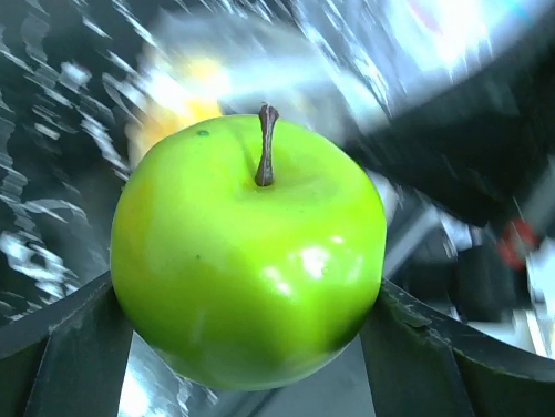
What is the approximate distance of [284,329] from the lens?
0.10 metres

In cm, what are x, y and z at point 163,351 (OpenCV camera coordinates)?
(-2.9, 3.6, 10.7)

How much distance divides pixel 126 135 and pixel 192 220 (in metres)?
0.29

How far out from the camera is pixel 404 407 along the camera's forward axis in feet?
0.33

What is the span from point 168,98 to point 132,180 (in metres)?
0.30

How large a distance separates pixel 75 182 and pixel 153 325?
0.861ft

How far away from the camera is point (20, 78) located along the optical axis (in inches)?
12.48

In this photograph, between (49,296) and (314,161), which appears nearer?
(314,161)

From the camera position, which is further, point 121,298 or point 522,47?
point 522,47

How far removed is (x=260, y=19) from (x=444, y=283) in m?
0.35

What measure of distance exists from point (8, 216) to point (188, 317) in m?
0.26

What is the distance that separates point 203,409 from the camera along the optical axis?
355 mm

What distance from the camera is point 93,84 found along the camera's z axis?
1.148 feet

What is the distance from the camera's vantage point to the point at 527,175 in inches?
6.46

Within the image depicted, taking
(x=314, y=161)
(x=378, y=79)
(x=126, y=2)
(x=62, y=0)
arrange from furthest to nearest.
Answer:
1. (x=378, y=79)
2. (x=126, y=2)
3. (x=62, y=0)
4. (x=314, y=161)

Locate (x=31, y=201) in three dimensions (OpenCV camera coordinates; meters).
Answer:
(-0.180, -0.005, 0.306)

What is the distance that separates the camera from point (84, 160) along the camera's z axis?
13.17 inches

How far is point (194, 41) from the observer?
41.7cm

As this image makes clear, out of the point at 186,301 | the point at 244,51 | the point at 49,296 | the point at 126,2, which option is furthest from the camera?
the point at 244,51

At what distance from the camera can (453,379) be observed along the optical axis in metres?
0.08

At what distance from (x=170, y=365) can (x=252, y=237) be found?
45 millimetres

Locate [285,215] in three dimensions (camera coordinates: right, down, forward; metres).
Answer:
(0.002, 0.002, 0.100)
